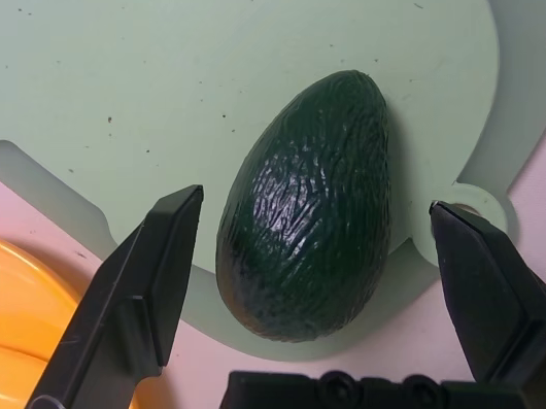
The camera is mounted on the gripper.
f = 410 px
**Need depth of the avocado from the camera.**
122 millimetres

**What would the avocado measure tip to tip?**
86 millimetres

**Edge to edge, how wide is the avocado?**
55 millimetres

